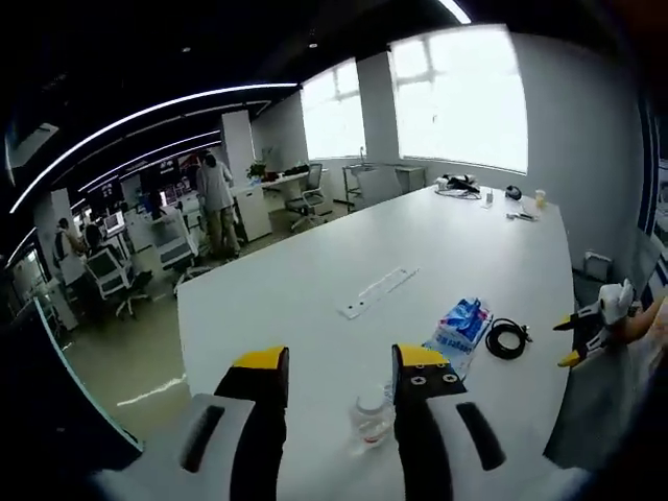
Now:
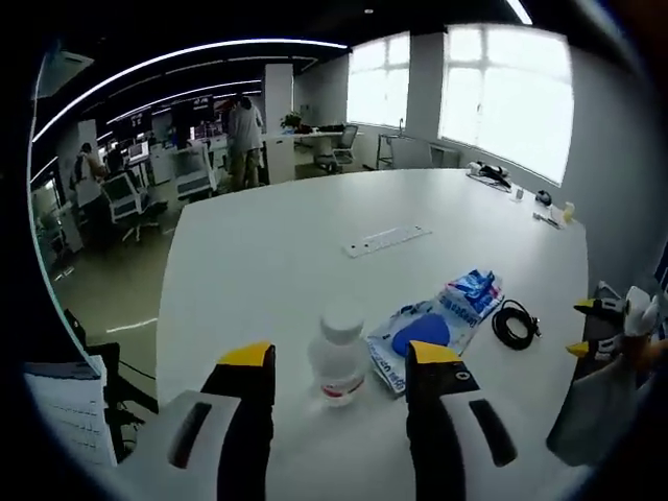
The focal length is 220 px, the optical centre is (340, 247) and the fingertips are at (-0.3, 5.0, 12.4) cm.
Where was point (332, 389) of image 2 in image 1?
[369, 437]
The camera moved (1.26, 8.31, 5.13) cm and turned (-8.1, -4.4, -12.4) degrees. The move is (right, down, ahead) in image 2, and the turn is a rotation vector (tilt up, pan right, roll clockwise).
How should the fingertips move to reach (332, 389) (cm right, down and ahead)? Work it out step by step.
Same point in image 1: (369, 437)
Lens distortion: too large to triangulate
Depth by eye ≈ 17.7 cm
Right of the camera ≈ -0.8 cm
Down from the camera ≈ 13.4 cm
From the fingertips = (right, down, depth) − fingertips = (-0.8, 13.4, 17.7) − (-0.3, 5.0, 12.4) = (-0.5, 8.4, 5.3) cm
If I closed now, would that point be between the fingertips? no
